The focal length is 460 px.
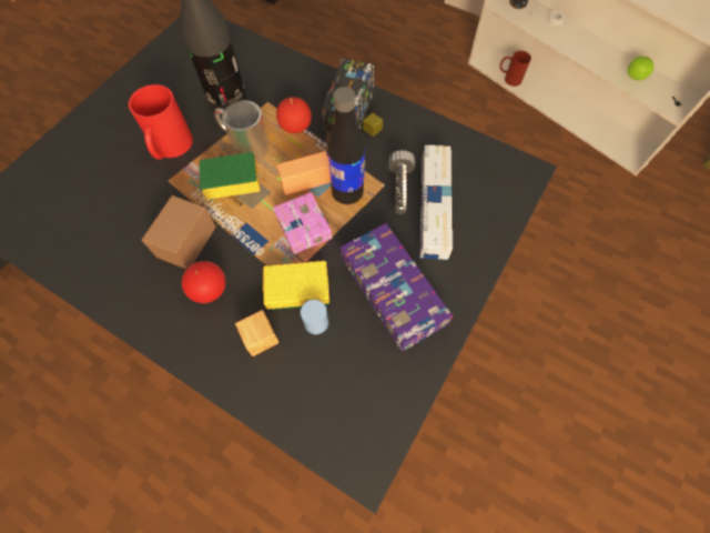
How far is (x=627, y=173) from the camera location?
1.714m

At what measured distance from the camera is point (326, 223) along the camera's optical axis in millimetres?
782

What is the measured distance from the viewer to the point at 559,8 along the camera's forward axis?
5.543 ft

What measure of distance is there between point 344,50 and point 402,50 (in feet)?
0.823

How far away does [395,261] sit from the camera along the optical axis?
2.429ft

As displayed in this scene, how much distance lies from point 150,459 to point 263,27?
1799 millimetres

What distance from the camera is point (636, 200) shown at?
5.459 feet

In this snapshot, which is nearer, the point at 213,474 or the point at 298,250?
the point at 298,250

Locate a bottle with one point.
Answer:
(346,150)

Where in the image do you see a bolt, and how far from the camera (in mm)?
(401, 169), 828 mm

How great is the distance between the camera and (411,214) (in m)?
0.824

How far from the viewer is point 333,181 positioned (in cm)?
78.7

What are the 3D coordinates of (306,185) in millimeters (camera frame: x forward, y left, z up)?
(840, 88, 147)

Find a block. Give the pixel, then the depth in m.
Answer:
(304,172), 0.806 m

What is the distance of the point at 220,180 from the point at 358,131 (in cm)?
27.7

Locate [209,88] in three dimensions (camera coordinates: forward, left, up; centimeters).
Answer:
(85.2, 27.0, 33.0)

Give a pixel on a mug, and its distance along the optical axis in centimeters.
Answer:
(161, 126), 80.9 centimeters

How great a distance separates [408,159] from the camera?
822mm

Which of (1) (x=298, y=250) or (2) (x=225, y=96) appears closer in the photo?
(1) (x=298, y=250)

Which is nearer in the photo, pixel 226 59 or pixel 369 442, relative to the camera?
pixel 369 442

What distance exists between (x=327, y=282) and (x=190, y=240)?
0.234 m
